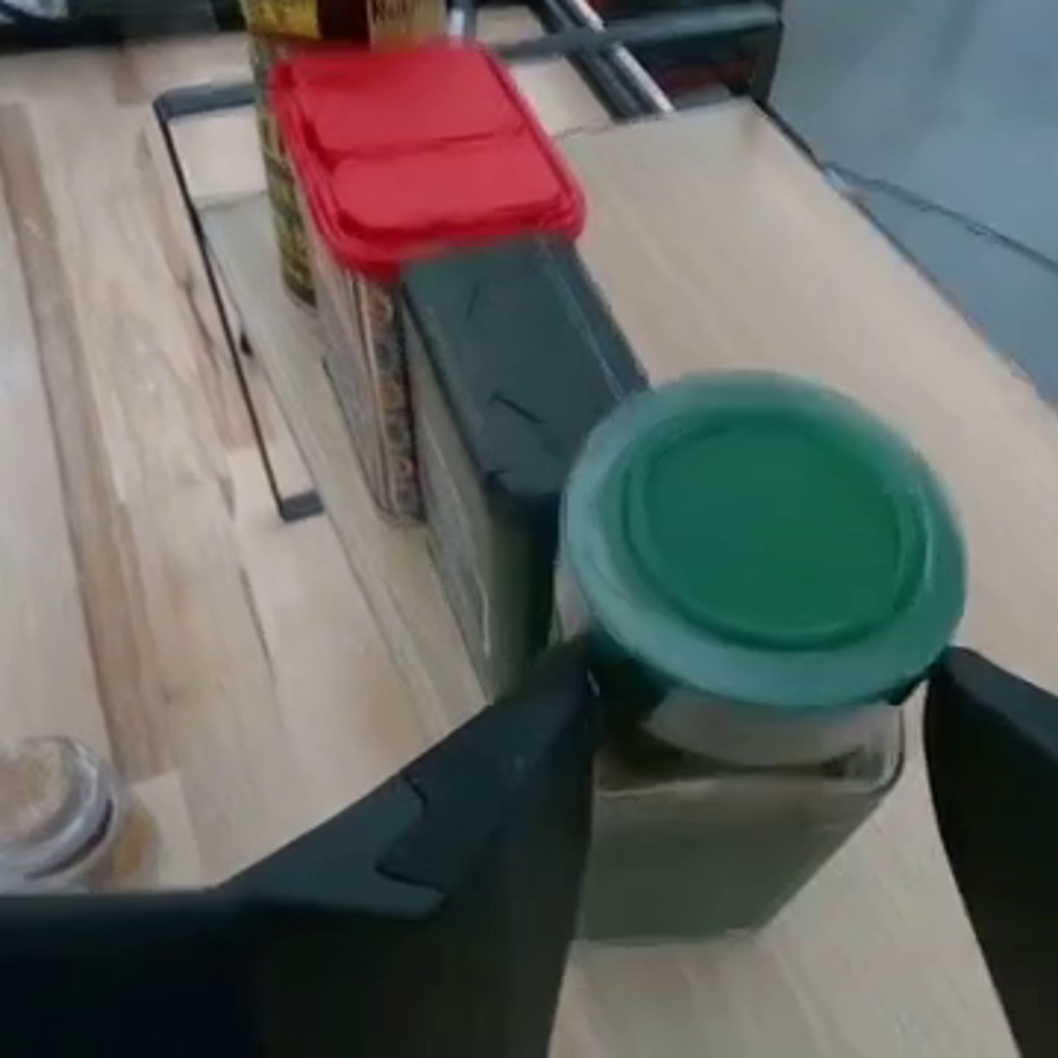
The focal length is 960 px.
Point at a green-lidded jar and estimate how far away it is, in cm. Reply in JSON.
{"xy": [762, 542], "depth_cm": 10.2}
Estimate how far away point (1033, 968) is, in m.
0.08
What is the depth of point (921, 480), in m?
0.11
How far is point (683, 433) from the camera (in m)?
0.11
